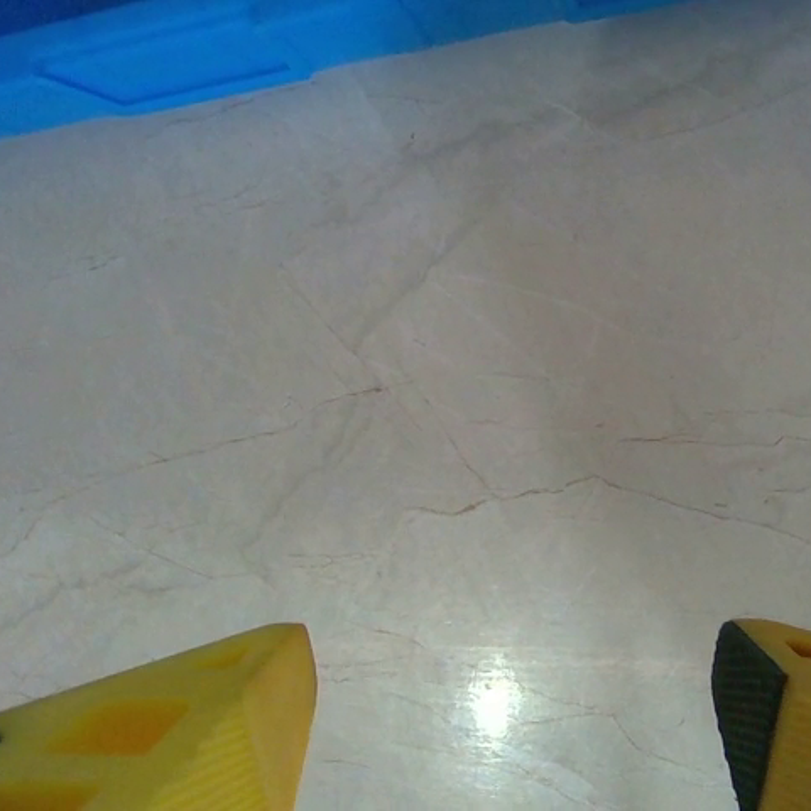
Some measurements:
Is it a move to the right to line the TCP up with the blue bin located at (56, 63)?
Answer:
No
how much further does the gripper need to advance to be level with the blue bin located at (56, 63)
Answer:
I'd say 14.9 centimeters.
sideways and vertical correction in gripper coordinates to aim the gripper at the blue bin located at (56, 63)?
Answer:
You'd move 13.3 centimeters to the left and 7.8 centimeters up.
